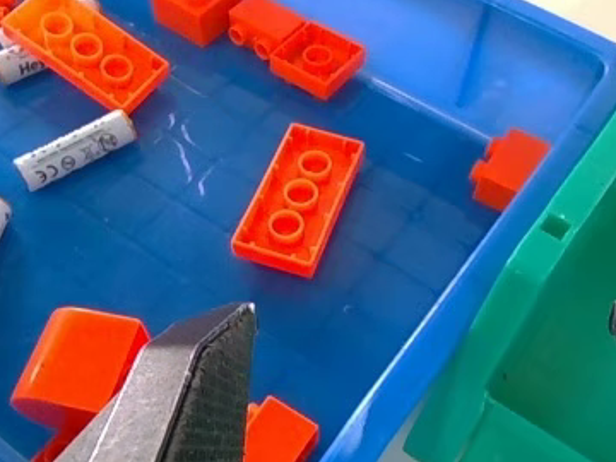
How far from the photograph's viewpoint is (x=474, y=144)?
27.5 cm

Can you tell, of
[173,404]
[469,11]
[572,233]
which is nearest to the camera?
[173,404]

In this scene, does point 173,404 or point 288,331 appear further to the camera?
point 288,331

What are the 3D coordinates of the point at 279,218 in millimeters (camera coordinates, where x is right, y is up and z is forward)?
(-10, 4, 236)

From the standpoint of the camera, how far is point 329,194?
244 mm

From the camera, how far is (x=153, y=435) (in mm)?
64

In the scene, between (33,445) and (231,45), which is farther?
(231,45)

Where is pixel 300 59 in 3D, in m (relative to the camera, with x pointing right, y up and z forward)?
(-0.003, 0.071, 0.288)

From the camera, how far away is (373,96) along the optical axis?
0.290m

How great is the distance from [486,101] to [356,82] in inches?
2.27

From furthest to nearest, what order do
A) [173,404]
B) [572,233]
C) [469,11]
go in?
[469,11] > [572,233] > [173,404]

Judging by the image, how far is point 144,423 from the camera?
0.217ft

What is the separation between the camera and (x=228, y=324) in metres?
0.088

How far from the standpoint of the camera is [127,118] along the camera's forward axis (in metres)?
0.266

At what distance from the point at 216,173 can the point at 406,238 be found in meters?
0.078

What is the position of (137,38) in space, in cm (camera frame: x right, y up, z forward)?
(-7.5, 8.4, 30.8)

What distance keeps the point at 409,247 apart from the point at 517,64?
0.252 ft

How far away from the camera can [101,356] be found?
18.8cm

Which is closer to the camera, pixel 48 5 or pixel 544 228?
pixel 544 228

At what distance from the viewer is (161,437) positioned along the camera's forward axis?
2.53 inches

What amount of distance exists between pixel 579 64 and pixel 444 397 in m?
0.131

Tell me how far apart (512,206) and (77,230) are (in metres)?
0.153
